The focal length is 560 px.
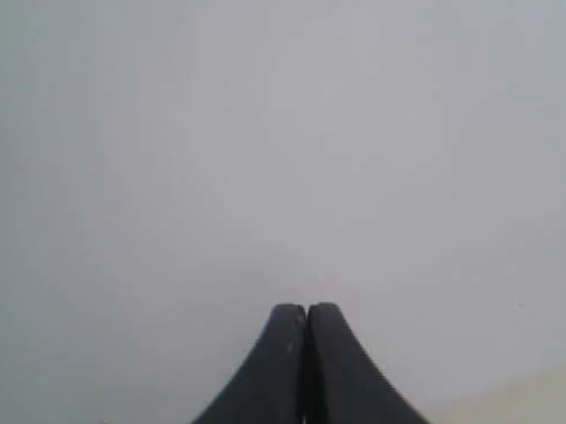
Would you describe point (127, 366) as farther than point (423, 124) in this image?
Yes

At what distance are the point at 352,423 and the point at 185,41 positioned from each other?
22.74 inches

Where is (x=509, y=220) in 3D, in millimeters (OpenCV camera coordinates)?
(253, 9, 624)

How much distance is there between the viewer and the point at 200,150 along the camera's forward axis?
63.2 centimetres

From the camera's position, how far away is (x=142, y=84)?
617 mm

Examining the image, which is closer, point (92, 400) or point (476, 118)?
point (476, 118)

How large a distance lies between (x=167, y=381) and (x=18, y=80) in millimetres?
398

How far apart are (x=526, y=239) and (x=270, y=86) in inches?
13.11

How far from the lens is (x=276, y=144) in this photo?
0.626 meters

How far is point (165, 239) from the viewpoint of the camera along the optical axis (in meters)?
0.671

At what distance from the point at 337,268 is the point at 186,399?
10.33 inches

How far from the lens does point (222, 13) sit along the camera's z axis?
0.591 metres

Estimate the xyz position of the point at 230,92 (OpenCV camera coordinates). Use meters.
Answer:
(-0.058, -0.132, 0.615)

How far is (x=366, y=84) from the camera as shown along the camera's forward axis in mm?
603

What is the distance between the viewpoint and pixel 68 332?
28.60 inches

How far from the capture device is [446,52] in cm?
58.8

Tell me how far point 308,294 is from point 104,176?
0.269 meters

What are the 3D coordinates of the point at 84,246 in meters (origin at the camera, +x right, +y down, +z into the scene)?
(-0.238, 0.041, 0.690)

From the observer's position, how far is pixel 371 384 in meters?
0.086

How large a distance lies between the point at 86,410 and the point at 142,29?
1.608 ft

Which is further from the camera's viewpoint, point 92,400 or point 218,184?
point 92,400
